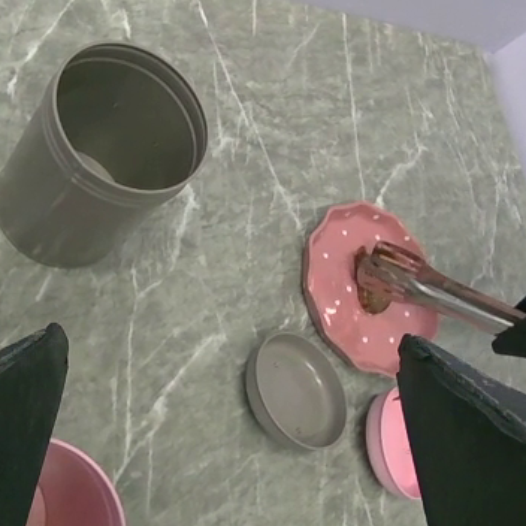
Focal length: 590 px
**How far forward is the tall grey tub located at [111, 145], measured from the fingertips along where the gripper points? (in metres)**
0.301 metres

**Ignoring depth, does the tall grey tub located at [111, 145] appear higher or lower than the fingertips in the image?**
Higher

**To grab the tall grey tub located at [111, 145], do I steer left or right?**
Left

